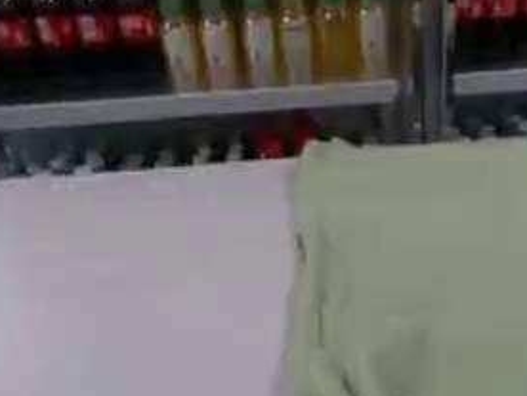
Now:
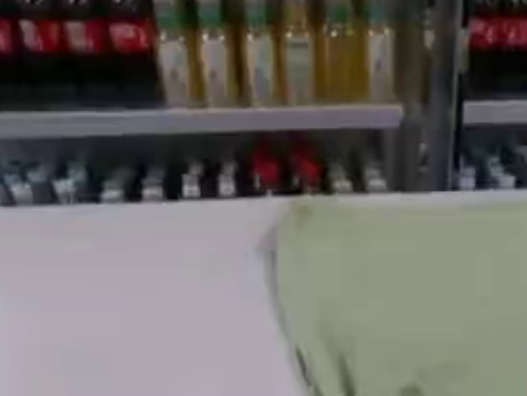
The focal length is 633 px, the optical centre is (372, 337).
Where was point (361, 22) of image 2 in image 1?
[354, 2]
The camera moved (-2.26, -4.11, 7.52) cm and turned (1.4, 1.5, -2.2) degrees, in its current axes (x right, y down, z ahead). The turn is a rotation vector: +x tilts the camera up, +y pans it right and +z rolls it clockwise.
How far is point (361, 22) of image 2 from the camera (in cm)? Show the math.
In image 1: (354, 2)
Lens distortion: small
Without the rotation = (354, 2) rotated by (-1.4, -1.5, 2.2) degrees = (350, 21)
Shift in x = 350 - 361 = -11 px
Pixels from centre = 350 - 372 = -22 px
Depth = (focal length · move right - pixels from centre · move ahead) / shift = (633 · (-2.26) - (-22) · 7.52) / (-11) = (-1430.58 - (-165.44)) / (-11) = -1265.14 / (-11) = 115.0 cm
